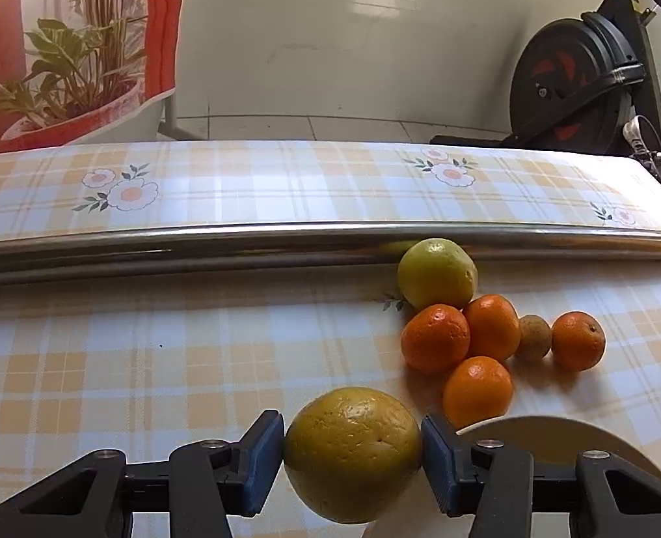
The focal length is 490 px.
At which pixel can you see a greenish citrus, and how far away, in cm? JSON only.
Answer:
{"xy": [437, 273], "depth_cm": 26.4}

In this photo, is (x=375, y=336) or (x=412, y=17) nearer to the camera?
(x=375, y=336)

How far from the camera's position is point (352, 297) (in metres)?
0.290

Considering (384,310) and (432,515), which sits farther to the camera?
(384,310)

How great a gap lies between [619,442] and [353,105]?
134.2 cm

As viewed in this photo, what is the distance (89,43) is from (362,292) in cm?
81.6

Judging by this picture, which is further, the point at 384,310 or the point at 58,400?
the point at 384,310

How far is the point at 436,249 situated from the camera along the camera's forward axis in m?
0.270

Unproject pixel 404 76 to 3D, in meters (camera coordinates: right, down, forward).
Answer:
(0.216, -0.581, 1.374)

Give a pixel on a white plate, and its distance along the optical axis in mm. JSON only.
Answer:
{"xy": [541, 440], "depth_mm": 215}

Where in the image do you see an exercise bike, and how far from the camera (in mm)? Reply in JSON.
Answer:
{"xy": [585, 82], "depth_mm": 1013}

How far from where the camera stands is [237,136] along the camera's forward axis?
1292 mm

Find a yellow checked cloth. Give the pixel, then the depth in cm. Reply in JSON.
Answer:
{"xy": [97, 361], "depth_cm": 23.1}

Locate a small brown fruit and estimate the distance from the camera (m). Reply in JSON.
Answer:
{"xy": [534, 336], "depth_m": 0.264}

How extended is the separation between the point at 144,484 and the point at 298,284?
20.9cm

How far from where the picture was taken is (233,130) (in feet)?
4.299

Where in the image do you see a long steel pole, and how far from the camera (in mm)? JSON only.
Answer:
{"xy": [228, 248], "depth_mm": 274}

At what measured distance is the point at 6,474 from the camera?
0.178 metres

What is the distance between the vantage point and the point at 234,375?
0.241m

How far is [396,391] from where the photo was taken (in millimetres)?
248

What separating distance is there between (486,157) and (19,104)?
31.14 inches

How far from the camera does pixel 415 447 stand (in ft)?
0.414

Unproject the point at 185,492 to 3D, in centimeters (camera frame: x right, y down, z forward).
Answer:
(-2.6, 3.9, 7.8)
